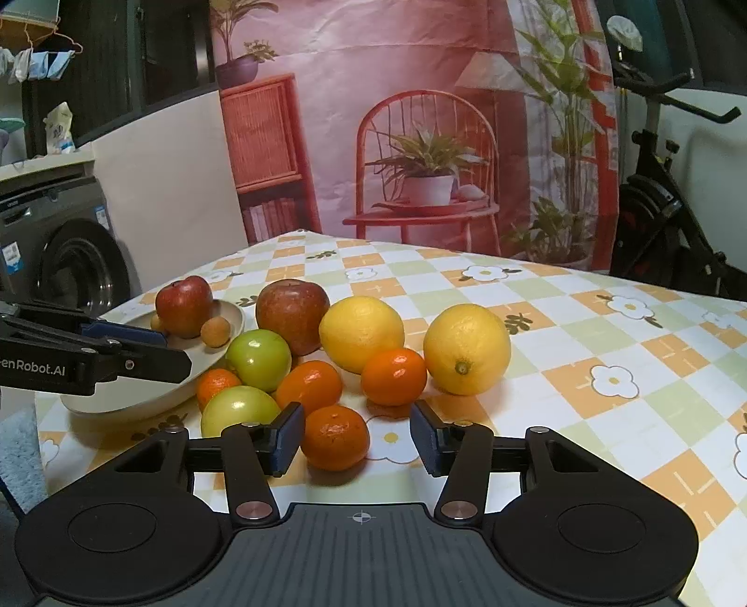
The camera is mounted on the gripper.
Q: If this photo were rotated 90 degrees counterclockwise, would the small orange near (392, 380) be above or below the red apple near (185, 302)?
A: above
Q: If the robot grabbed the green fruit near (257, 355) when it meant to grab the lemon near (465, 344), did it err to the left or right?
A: left
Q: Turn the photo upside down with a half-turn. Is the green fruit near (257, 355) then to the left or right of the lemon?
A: right
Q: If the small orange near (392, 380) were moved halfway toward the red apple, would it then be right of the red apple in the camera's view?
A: yes
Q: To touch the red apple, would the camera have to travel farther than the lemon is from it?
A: yes
